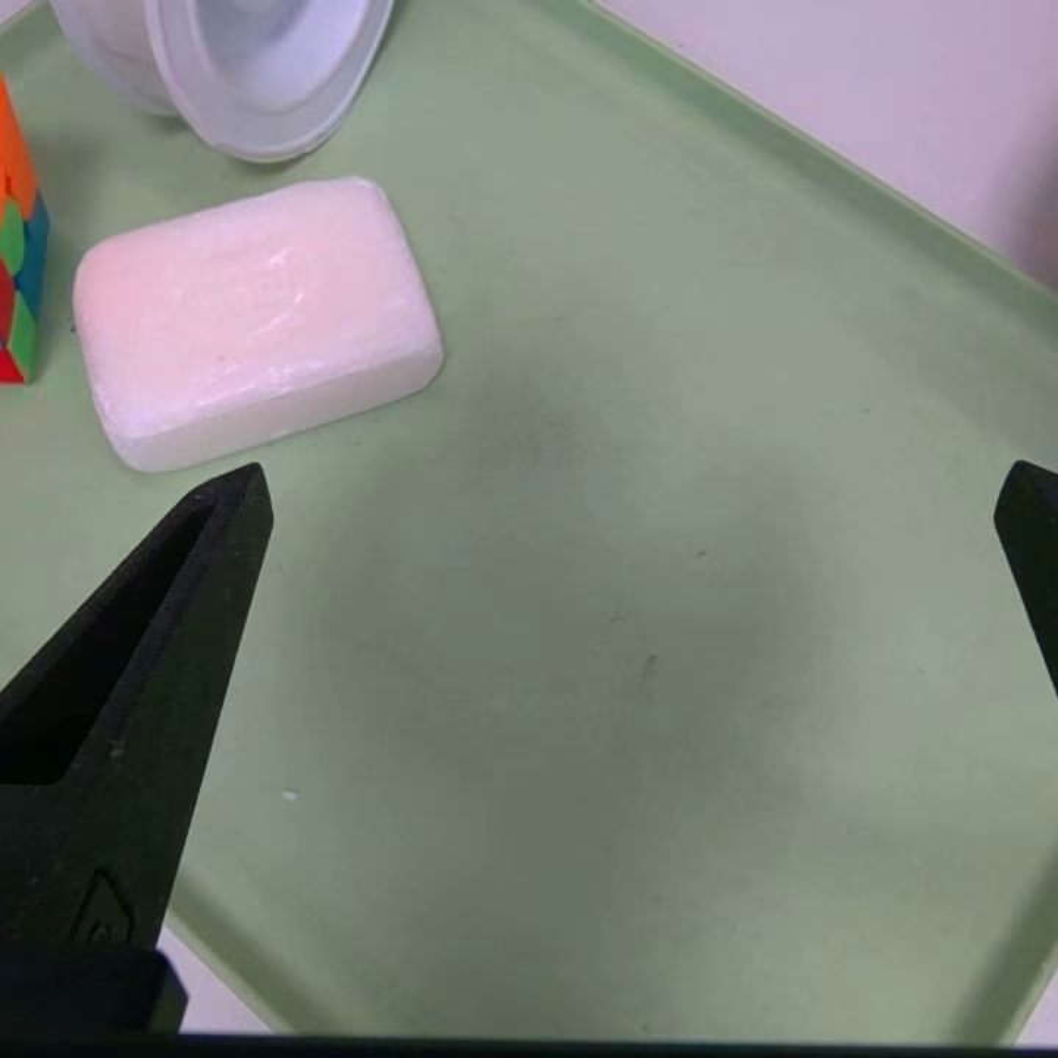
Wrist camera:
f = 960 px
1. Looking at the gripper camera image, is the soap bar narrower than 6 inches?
yes
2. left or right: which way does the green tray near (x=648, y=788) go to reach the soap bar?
left
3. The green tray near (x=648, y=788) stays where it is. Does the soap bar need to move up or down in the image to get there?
down
